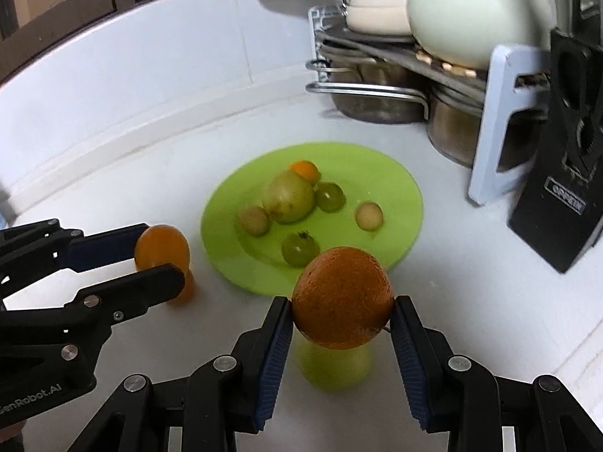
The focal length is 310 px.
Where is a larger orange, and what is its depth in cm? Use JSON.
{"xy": [343, 293], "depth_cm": 10.4}
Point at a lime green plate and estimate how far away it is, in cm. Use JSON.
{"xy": [366, 174], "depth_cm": 34.7}
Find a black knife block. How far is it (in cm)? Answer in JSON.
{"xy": [566, 206], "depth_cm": 21.7}
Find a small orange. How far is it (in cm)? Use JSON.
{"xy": [163, 245], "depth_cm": 13.9}
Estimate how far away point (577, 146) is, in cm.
18.8
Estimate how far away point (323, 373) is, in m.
0.169
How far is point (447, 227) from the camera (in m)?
0.295
